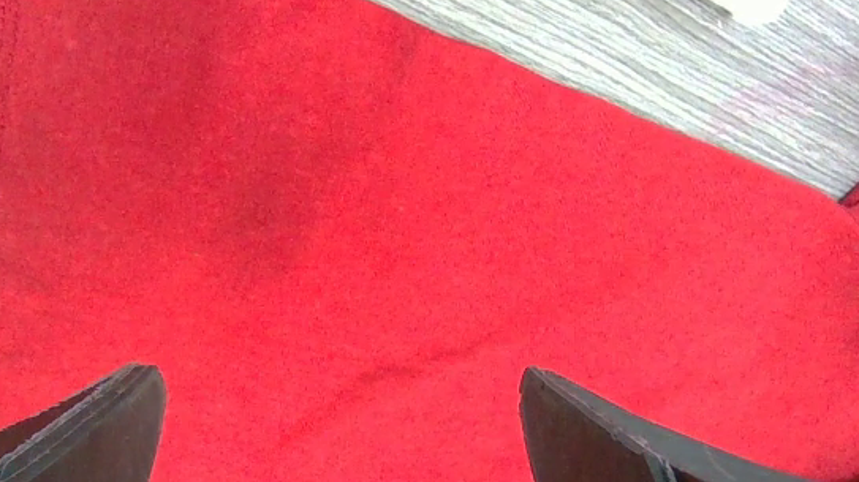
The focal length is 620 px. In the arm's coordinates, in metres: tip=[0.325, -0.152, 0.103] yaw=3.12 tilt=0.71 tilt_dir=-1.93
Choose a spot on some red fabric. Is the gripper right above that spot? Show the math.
Red fabric: pixel (165, 150)
Going straight down, the gripper lands at: (279, 305)
Offset right in the picture ≈ -0.037 m
Offset up in the picture ≈ 0.056 m
Picture right, in the arm's axes = (cos(yaw), sin(yaw)) = (cos(3.12), sin(3.12)) = (-1.000, 0.022)
Picture up, in the arm's axes = (-sin(yaw), cos(yaw)) = (-0.022, -1.000)
Move = offset right × picture right + offset up × picture up = -0.037 × (-1.000, 0.022) + 0.056 × (-0.022, -1.000) = (0.036, -0.057) m
New position = tip + move = (0.325, -0.152) + (0.036, -0.057) = (0.361, -0.209) m
Distance to move = √(0.036² + (-0.057)²) = 0.067 m
Lined up (within 0.02 m)? 0.067 ≥ 0.02, so no
